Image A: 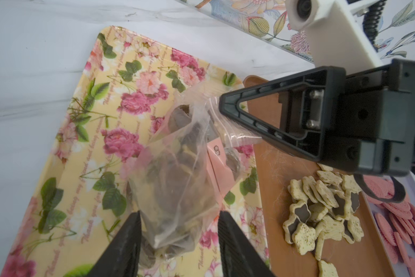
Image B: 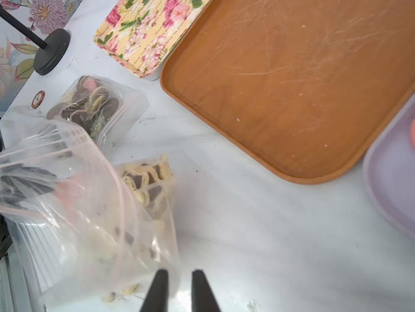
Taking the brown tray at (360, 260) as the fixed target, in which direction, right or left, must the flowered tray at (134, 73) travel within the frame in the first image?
Right
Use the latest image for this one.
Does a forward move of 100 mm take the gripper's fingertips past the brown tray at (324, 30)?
No
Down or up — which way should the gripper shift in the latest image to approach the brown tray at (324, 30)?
Up
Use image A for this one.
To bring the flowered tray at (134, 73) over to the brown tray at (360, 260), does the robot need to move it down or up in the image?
Down
